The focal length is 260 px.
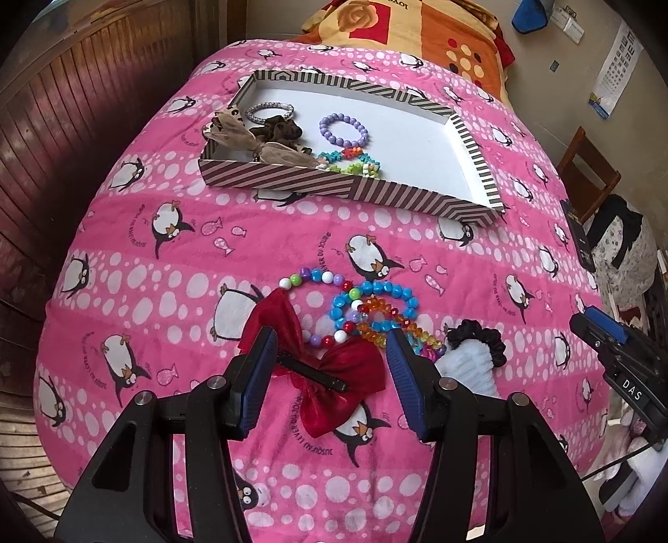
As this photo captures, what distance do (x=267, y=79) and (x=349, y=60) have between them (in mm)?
204

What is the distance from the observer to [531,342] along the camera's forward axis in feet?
0.745

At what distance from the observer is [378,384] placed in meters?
0.178

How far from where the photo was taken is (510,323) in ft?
0.756

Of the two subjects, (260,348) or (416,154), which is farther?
(416,154)

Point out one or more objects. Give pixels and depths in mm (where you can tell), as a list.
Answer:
- black scrunchie [481,339]: 188 mm
- white scrunchie [464,364]: 169 mm
- red bow [334,376]: 164 mm
- purple bracelet [343,130]
- multicolour bracelet [321,305]
- silver bracelet [269,111]

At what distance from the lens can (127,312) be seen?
0.164m

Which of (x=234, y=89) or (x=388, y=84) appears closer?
(x=234, y=89)

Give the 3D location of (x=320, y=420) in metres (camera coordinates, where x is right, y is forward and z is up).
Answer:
(-0.009, 0.156, -0.101)

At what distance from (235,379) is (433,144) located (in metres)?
0.384

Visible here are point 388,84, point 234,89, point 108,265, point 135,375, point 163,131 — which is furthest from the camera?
point 388,84

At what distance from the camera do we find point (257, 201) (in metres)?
0.233

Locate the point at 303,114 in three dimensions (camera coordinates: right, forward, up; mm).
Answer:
(-40, 302, 212)

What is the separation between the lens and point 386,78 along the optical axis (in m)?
0.372

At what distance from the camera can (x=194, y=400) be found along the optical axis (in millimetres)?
65

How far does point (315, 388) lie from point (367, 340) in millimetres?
54

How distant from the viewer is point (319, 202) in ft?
0.804
